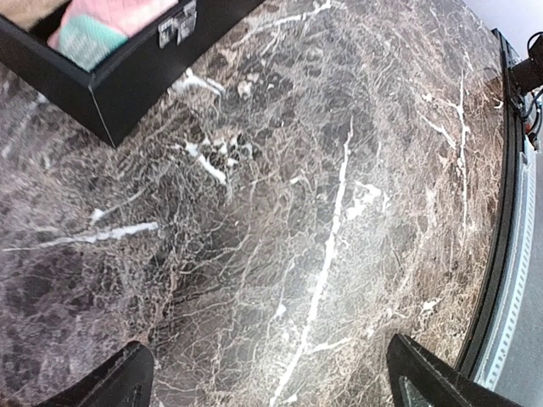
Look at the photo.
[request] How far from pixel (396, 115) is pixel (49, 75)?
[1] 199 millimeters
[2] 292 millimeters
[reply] 2
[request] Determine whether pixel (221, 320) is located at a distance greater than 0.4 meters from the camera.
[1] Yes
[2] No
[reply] 2
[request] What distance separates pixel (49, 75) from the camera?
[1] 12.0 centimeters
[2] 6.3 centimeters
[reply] 1
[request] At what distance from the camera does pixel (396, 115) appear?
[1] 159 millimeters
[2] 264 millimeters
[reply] 2
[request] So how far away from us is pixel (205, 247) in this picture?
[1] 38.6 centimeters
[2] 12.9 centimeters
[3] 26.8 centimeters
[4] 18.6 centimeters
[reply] 4
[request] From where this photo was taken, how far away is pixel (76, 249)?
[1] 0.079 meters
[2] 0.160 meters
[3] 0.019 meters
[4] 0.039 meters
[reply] 2
